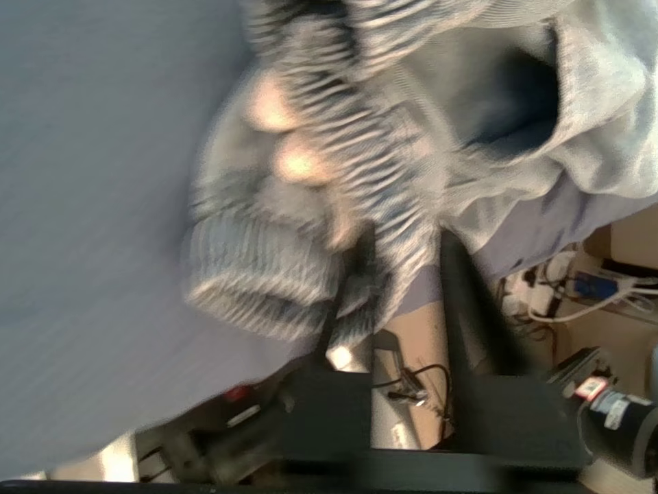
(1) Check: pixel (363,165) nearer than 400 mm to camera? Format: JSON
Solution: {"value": true}
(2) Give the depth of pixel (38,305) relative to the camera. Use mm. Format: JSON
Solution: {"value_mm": 200}
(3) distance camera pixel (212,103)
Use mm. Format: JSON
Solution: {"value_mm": 218}
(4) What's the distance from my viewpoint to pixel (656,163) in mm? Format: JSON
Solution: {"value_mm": 323}
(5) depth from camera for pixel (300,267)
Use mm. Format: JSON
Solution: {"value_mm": 209}
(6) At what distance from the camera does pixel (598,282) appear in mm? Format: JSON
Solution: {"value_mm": 1302}
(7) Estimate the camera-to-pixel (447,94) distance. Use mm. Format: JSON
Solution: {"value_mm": 230}
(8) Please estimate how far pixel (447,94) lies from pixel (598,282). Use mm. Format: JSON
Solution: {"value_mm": 1332}
